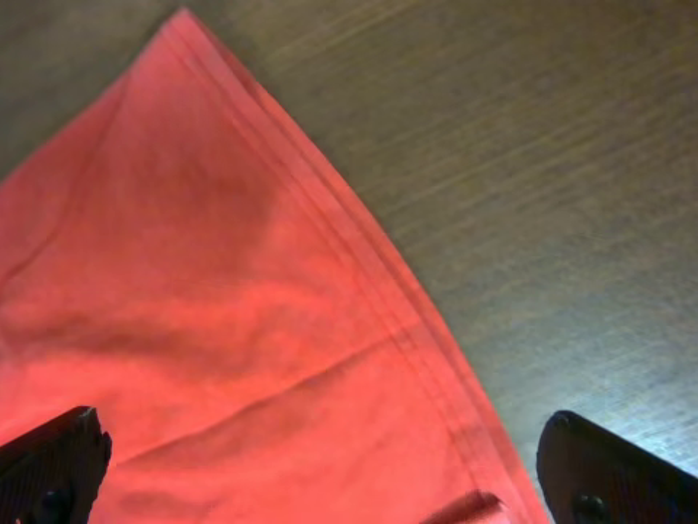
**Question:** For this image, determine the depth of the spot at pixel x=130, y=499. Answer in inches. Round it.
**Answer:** 8 in

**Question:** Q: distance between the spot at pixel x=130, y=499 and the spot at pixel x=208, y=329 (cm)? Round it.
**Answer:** 9 cm

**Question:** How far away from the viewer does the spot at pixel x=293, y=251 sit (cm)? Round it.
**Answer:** 20 cm

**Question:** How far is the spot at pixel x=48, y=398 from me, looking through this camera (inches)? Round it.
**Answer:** 8 in

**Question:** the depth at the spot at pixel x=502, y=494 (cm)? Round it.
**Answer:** 20 cm

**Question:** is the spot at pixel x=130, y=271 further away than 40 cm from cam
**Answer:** no

